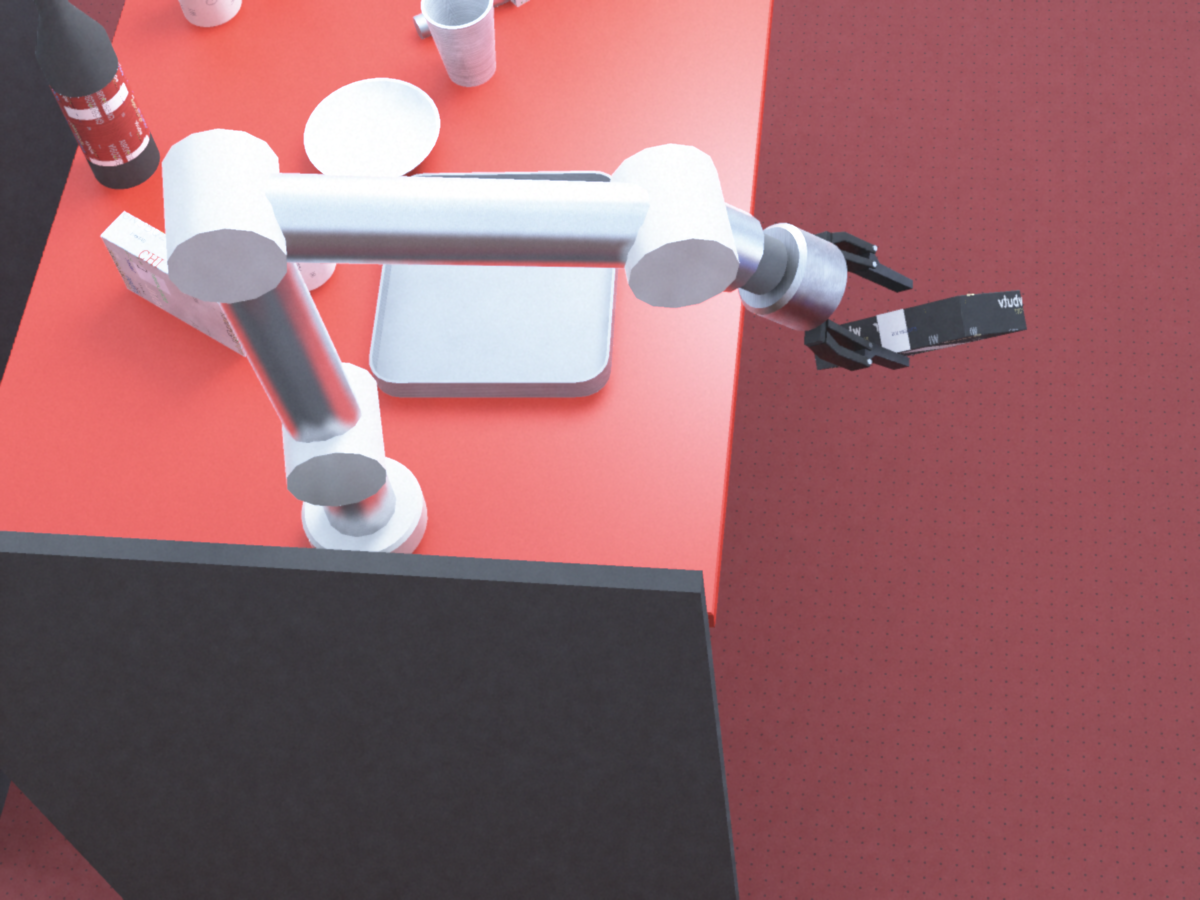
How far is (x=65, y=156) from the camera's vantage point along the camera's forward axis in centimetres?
285.5

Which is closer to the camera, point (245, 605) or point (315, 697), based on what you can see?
point (245, 605)

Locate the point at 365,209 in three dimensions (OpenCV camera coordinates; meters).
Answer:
(-0.176, -0.181, 1.461)

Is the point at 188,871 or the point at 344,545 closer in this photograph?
the point at 344,545

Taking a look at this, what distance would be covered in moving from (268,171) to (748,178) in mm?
720

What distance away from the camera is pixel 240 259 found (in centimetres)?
143.9

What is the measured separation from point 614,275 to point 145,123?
55.2 cm

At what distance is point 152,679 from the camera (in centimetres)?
181.3

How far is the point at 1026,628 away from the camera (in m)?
2.744

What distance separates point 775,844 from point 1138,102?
142.2cm

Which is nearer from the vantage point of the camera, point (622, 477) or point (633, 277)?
point (633, 277)

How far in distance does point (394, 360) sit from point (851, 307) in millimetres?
1254

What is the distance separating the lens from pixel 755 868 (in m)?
2.600

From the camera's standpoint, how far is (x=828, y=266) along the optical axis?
1.614 meters

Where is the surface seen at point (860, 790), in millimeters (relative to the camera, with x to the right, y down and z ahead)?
(355, 463, 2643)

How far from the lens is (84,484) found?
193.2 cm

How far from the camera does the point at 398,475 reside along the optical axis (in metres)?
1.860
